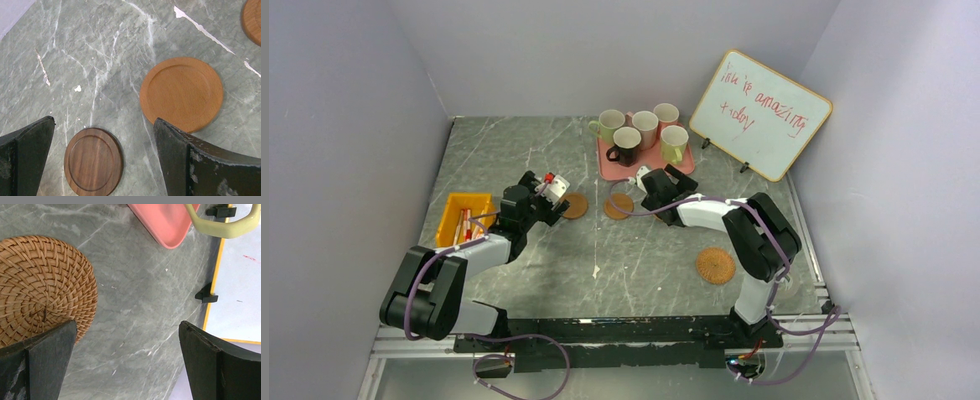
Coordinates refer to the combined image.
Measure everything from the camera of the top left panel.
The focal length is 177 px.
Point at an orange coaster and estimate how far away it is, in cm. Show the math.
Pixel: (181, 94)
Opposite edges: (142, 83), (221, 102)
Apparent size = √((221 − 142)² + (102 − 83)²) = 81 px
Physical size ≈ 8.9 cm
Depth = focal length × physical size ÷ apparent size = 177 × 8.9 ÷ 81 = 19.4 cm
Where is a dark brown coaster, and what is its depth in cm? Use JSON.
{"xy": [92, 160], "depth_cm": 23.0}
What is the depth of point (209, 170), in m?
0.066
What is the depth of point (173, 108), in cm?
19.9
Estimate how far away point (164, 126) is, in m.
0.121
